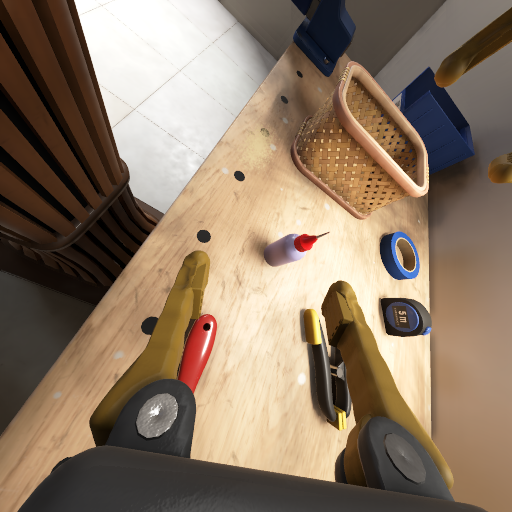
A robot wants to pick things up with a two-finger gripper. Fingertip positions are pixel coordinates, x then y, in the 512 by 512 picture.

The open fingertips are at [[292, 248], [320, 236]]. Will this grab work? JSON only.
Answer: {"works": true}

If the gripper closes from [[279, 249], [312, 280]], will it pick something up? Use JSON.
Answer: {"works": false, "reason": "misses"}

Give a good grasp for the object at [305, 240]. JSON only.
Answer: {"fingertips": [[290, 229], [322, 257]]}

